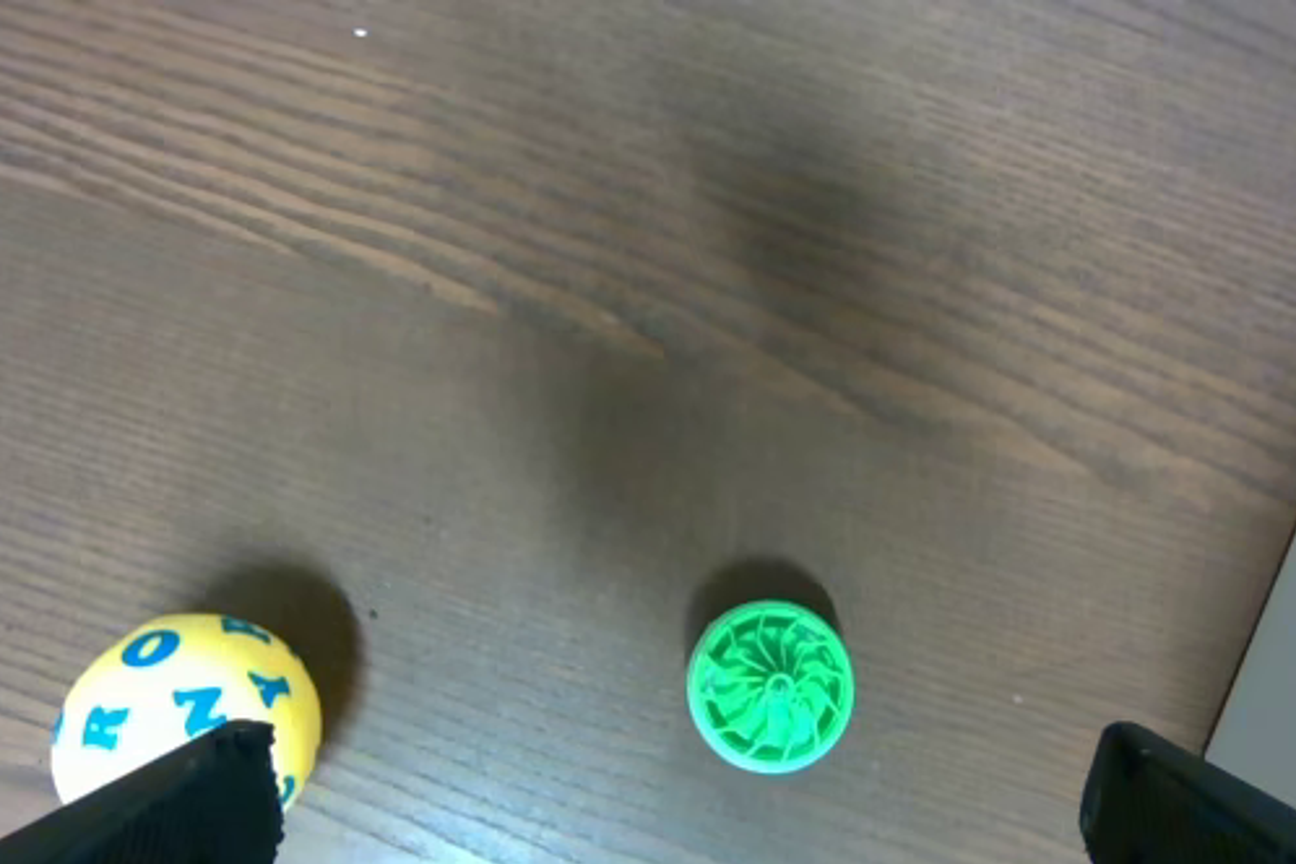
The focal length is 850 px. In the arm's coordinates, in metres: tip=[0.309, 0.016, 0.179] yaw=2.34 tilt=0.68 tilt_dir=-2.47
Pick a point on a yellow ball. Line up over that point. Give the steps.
Yellow ball: at (199, 672)
Spot straight below the gripper: (618, 693)
Offset right in the image: about -0.111 m
Offset up in the image: about 0.006 m
Image right, in the arm's axes = (cos(yaw), sin(yaw)) = (cos(2.34), sin(2.34)) = (-0.696, 0.718)
Image up, in the arm's axes = (-sin(yaw), cos(yaw)) = (-0.718, -0.696)
Move = offset right * image right + offset up * image up = -0.111 * (-0.696, 0.718) + 0.006 * (-0.718, -0.696) = (0.073, -0.084) m
Goal = tip + move = (0.309, 0.016) + (0.073, -0.084) = (0.382, -0.068) m
Distance to move = sqrt(0.073^2 + (-0.084)^2) = 0.111 m
Lined up to begin with (within 0.02 m)? 0.111 >= 0.02, so no
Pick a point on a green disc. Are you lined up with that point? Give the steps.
Green disc: at (771, 677)
Spot straight below the gripper: (618, 693)
Offset right in the image: about 0.045 m
Offset up in the image: about 0.006 m
Image right, in the arm's axes = (cos(yaw), sin(yaw)) = (cos(2.34), sin(2.34)) = (-0.696, 0.718)
Image up, in the arm's axes = (-sin(yaw), cos(yaw)) = (-0.718, -0.696)
Move = offset right * image right + offset up * image up = 0.045 * (-0.696, 0.718) + 0.006 * (-0.718, -0.696) = (-0.036, 0.028) m
Goal = tip + move = (0.309, 0.016) + (-0.036, 0.028) = (0.273, 0.044) m
Distance to move = sqrt((-0.036)^2 + 0.028^2) = 0.046 m
Lined up (within 0.02 m)? 0.046 >= 0.02, so no
